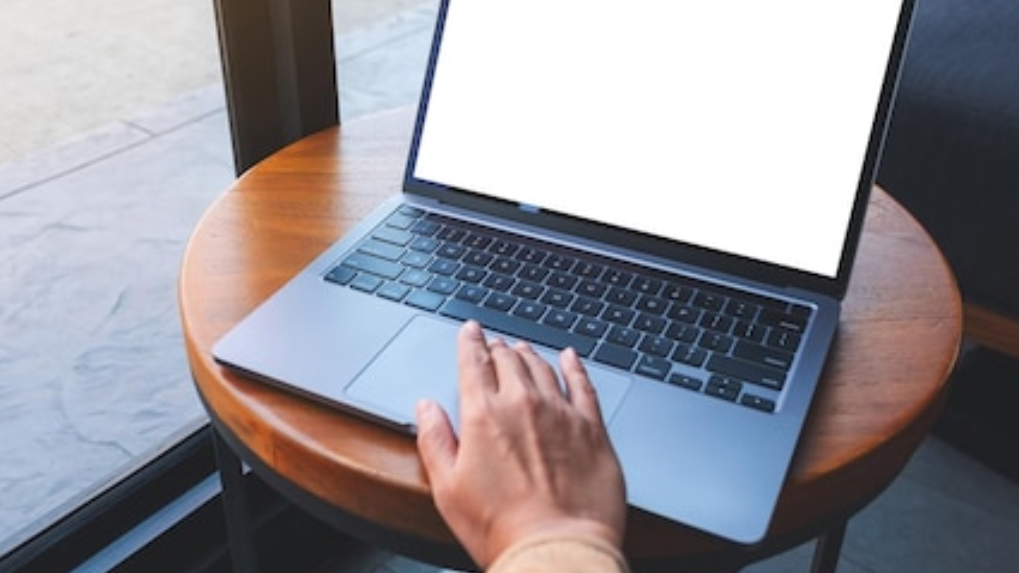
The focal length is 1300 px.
Measured along its longest side, the trackpad is about 146 millimeters.
The true length of the laptop keyboard, not its pixel size, is 260 millimeters.
The depth of the laptop screen bezel is 780 millimeters.
The laptop at column 622, row 195 lies at a distance from the laptop screen bezel at column 658, row 243 of about 38 millimeters.
